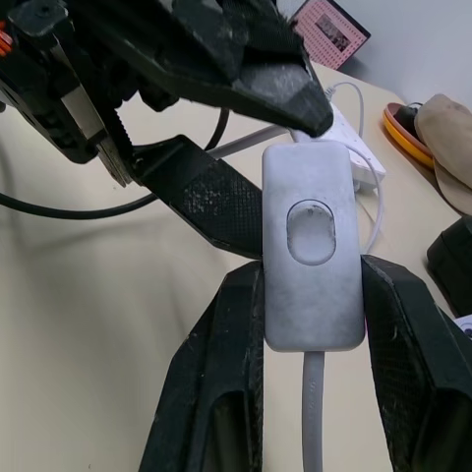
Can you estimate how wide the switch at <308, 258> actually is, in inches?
I'd estimate 0.5 inches.
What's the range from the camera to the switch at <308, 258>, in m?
0.094 metres.
